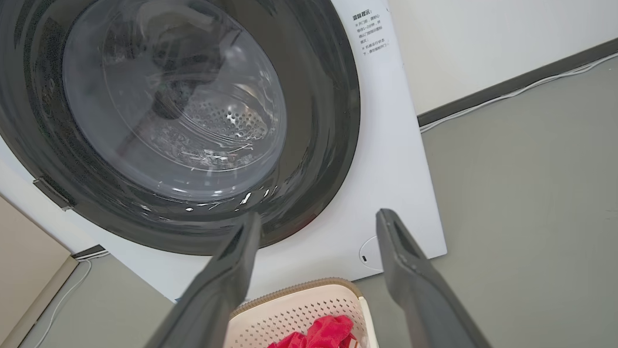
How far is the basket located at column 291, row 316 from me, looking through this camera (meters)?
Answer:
Around 0.531 meters
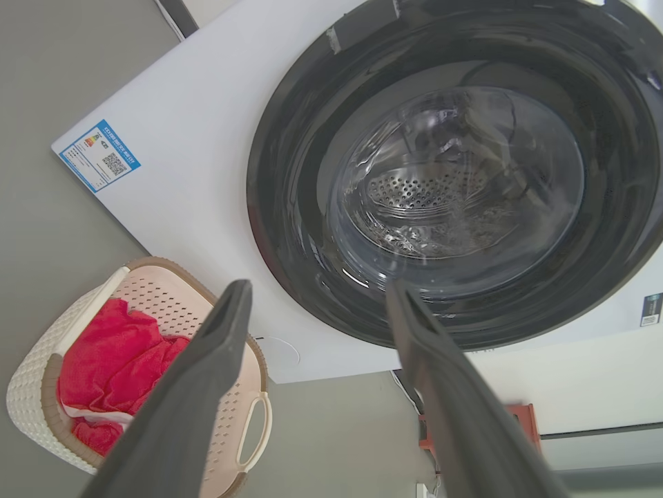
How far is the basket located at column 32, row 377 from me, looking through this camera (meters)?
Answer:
Around 0.305 meters
